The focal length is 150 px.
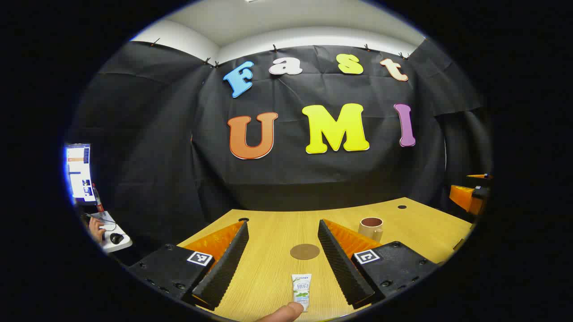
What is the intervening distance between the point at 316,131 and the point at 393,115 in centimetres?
50.8

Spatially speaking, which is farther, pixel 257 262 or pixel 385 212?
pixel 385 212

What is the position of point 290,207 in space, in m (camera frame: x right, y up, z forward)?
(0.033, -0.264, 0.736)

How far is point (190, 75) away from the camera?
0.686 metres

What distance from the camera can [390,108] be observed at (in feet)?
2.059

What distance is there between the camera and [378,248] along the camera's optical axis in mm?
66

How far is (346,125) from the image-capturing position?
689mm

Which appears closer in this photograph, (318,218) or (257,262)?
(257,262)

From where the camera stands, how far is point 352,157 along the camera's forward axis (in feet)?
2.252

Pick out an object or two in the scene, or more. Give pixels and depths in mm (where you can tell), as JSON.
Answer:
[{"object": "wooden desk", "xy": [416, 219]}, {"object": "beige cup", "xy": [371, 228], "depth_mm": 305}, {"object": "white toothpaste tube", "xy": [301, 290]}, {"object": "round brown coaster", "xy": [305, 251], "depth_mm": 364}, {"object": "monitor", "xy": [79, 171]}]

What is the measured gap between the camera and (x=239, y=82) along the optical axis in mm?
788

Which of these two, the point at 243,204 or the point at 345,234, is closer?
the point at 345,234

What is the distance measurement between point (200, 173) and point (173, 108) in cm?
51.1

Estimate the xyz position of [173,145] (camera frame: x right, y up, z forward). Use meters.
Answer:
(-0.634, 0.123, 0.634)

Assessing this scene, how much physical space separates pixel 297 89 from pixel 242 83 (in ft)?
1.231

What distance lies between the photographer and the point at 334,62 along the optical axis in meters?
0.706

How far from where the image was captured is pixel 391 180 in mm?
648

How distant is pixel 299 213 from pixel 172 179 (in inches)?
28.64
